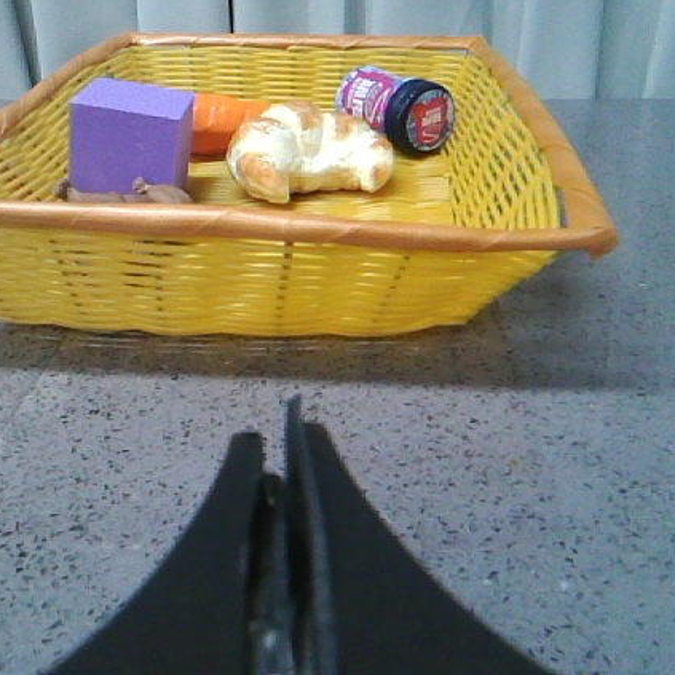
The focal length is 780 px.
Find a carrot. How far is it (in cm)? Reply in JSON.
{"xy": [219, 115], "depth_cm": 51.9}
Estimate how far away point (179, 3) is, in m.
0.725
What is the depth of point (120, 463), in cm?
26.1
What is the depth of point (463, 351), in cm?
32.1
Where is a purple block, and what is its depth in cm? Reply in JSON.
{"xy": [131, 133], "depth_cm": 42.3}
